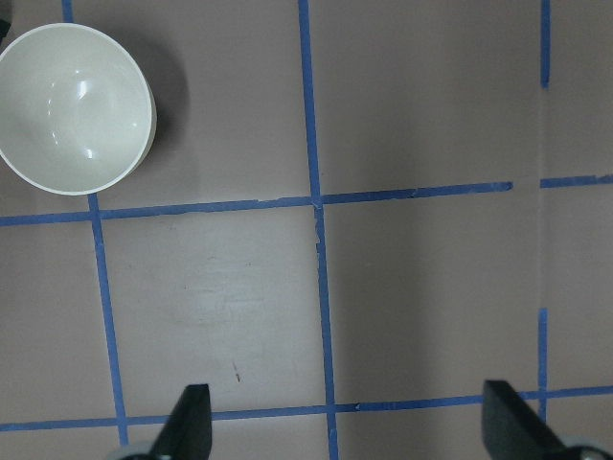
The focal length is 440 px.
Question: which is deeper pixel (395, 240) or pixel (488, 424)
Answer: Pixel (395, 240)

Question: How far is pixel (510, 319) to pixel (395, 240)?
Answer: 6.2 in

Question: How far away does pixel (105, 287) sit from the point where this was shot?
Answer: 19.3 in

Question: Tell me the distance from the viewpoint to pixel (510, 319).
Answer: 19.4 in

